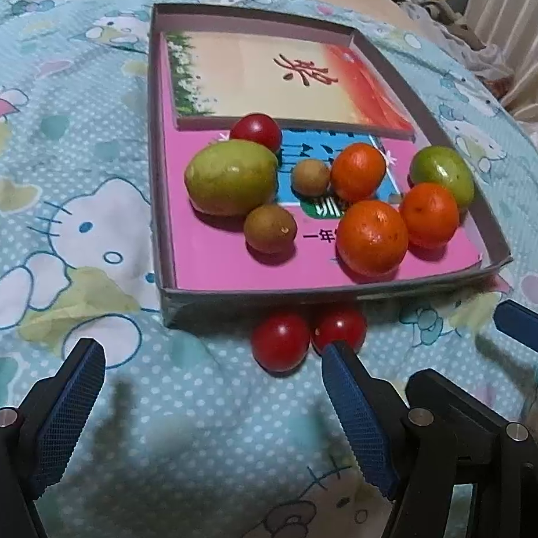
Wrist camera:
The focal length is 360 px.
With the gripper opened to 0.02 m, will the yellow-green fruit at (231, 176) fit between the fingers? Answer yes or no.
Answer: no
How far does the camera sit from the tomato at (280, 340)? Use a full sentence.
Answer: The estimated depth of the tomato at (280, 340) from the camera is 0.156 m.
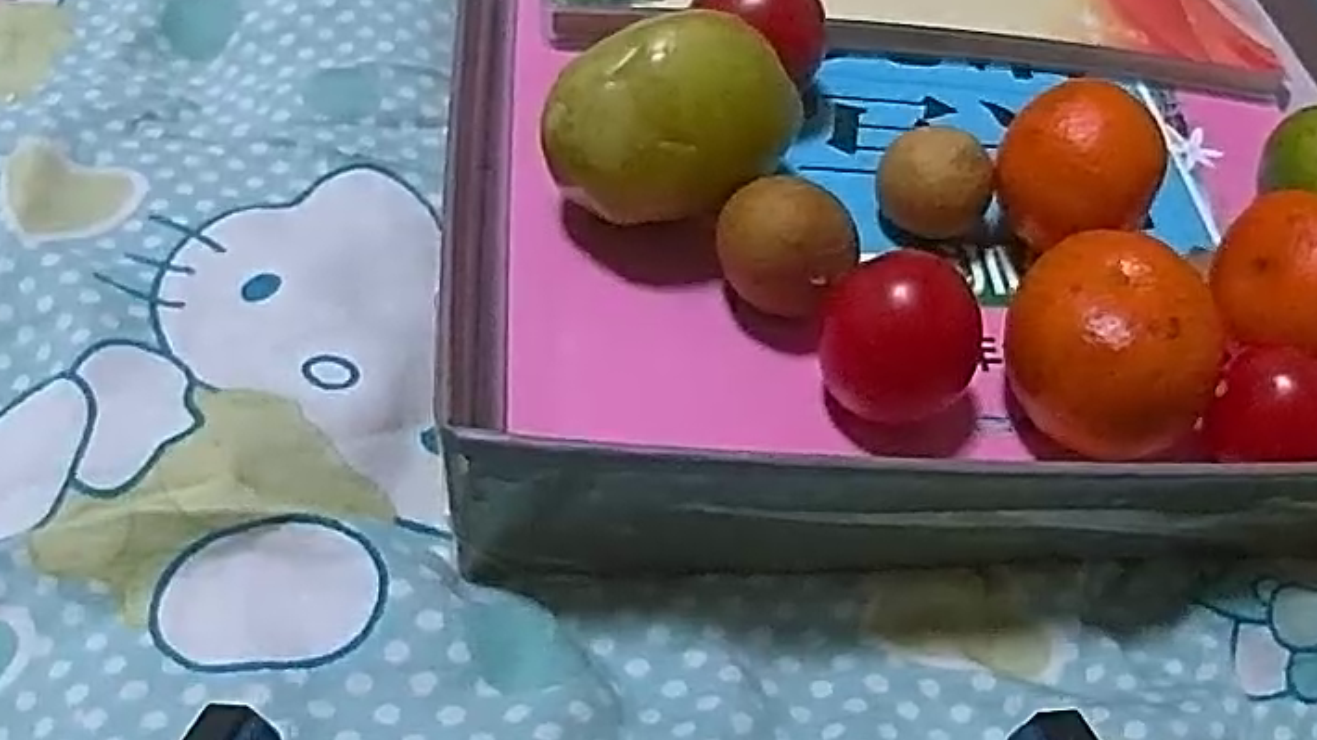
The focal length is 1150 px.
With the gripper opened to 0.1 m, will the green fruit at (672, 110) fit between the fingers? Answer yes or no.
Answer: yes
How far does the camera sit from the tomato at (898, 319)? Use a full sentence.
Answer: The estimated depth of the tomato at (898, 319) from the camera is 0.181 m.
